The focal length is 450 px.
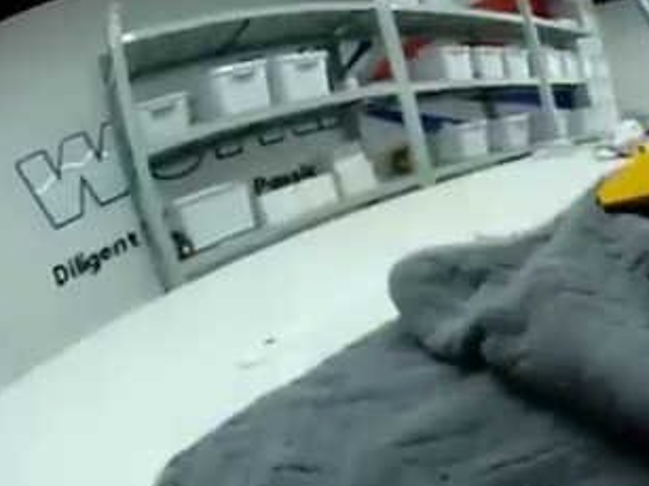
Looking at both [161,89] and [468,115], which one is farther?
[468,115]

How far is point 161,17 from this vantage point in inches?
97.93

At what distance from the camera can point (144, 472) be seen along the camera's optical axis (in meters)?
0.229

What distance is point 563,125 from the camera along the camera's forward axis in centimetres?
352.0

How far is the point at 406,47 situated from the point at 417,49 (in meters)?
0.105

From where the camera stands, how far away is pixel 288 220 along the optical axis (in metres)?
2.416

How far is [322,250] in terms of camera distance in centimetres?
71.9

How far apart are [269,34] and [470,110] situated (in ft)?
6.512

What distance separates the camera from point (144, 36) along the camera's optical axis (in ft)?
5.975

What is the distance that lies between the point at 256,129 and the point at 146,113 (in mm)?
883

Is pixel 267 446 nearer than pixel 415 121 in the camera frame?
Yes

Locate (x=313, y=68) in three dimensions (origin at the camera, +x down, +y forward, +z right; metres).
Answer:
(-0.909, 2.229, -0.099)

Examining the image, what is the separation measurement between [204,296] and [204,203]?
160.5 centimetres

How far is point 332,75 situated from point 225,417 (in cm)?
304.0

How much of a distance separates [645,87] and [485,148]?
10.789 ft

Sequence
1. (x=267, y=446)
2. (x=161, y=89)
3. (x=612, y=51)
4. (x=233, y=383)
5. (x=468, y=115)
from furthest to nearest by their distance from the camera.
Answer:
(x=612, y=51), (x=468, y=115), (x=161, y=89), (x=233, y=383), (x=267, y=446)

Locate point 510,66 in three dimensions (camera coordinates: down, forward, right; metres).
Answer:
(-1.453, 3.132, 1.329)

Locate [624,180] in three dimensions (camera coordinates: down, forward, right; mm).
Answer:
(-42, 200, 154)

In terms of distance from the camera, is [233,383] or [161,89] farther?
[161,89]

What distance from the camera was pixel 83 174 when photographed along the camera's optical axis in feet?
7.479

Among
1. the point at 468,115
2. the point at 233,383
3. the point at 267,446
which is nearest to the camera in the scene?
the point at 267,446

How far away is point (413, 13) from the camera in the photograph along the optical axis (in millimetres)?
2673

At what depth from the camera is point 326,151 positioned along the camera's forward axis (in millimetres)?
2989
